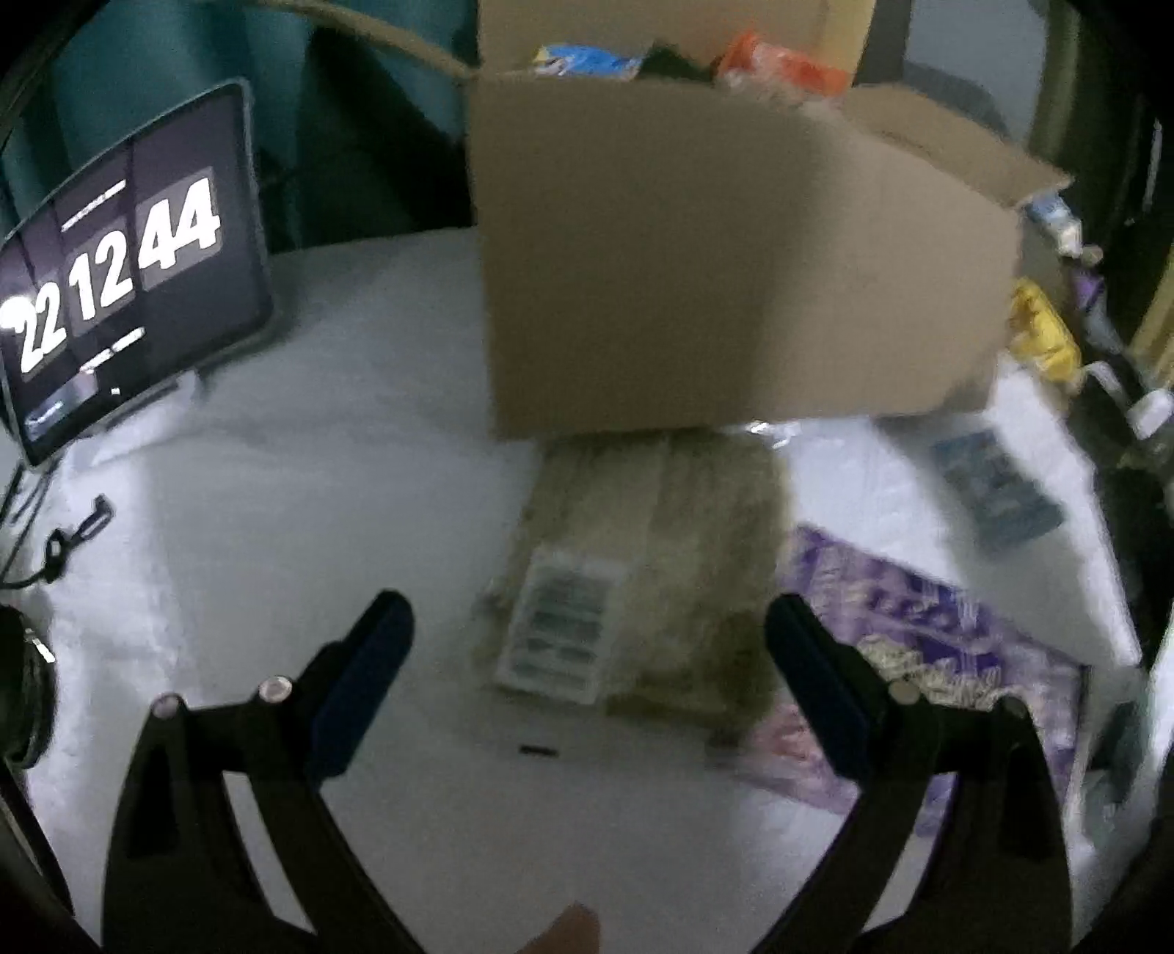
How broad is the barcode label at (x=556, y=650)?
3.1 cm.
